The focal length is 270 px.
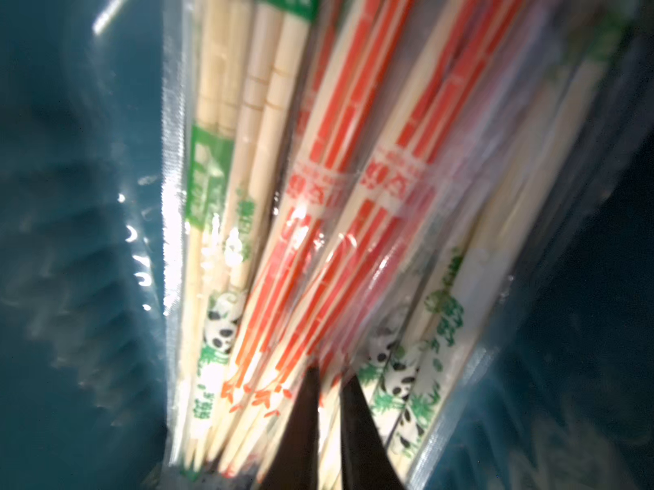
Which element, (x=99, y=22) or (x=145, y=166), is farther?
(x=145, y=166)

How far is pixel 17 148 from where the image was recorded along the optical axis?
0.065 m

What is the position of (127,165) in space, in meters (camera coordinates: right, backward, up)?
(-0.064, -0.085, 0.024)

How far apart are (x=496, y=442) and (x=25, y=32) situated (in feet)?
0.529

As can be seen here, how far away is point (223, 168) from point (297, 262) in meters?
0.027

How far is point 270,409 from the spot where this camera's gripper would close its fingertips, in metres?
0.021

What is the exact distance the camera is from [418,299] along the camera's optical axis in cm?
7.6

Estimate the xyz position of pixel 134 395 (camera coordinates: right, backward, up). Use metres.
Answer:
(-0.089, -0.125, -0.064)

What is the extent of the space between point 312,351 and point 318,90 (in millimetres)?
67

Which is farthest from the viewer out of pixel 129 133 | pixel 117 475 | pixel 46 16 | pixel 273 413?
pixel 117 475

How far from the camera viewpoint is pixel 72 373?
0.317 feet

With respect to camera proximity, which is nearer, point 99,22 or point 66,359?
point 99,22

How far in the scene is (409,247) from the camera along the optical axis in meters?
0.067

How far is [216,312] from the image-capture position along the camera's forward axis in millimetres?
83

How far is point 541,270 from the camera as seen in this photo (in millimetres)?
68

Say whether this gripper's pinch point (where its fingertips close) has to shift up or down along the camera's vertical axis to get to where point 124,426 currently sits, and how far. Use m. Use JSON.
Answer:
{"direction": "down", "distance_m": 0.029}

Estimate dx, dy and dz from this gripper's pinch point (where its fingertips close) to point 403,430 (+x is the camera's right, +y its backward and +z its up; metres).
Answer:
(0.028, 0.003, -0.010)

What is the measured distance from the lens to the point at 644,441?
2.34 inches

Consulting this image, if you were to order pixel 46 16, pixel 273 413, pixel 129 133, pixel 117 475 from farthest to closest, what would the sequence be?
pixel 117 475
pixel 273 413
pixel 129 133
pixel 46 16

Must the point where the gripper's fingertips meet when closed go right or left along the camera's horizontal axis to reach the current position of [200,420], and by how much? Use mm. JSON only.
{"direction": "left", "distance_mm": 50}

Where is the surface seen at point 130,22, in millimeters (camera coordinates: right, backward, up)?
(-48, -64, 51)

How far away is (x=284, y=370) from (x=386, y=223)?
0.190ft

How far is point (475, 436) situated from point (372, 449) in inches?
1.97

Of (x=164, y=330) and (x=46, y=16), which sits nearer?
(x=46, y=16)

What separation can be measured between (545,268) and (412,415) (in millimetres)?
56

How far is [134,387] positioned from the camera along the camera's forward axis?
0.124 meters

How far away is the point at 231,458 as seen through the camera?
0.126 m
